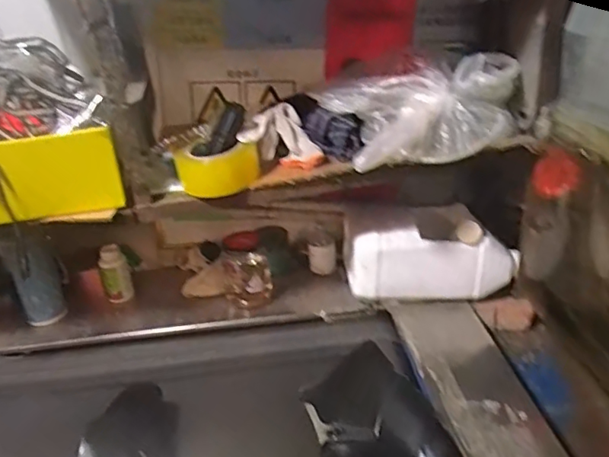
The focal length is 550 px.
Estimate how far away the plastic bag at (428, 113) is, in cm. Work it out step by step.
Endpoints: (311, 95), (520, 72)
Actual size ≈ 30.5 cm
Size in the image = √((520 − 311)² + (95 − 72)²) = 210 px
Distance = focal length × actual size ÷ size in the image = 550 × 30.5 ÷ 210 = 79.9 cm
